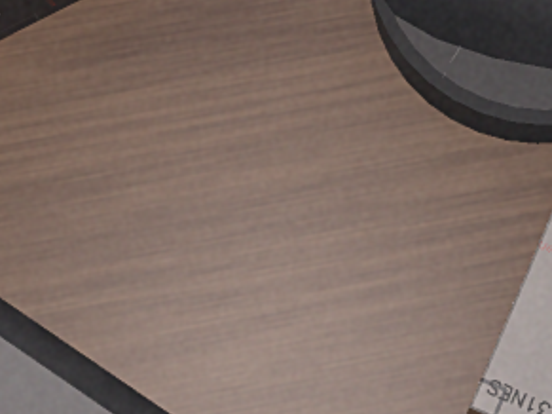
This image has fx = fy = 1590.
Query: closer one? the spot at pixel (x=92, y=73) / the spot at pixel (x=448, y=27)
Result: spot at pixel (x=448, y=27)
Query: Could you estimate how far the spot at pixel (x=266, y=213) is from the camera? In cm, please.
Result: 55.0
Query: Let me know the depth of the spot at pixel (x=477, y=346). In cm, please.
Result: 53.5
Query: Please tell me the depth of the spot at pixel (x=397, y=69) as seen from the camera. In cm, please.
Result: 55.6
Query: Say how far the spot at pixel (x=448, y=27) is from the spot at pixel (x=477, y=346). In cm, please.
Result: 12.1
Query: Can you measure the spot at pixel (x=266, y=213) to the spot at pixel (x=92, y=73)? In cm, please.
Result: 8.0
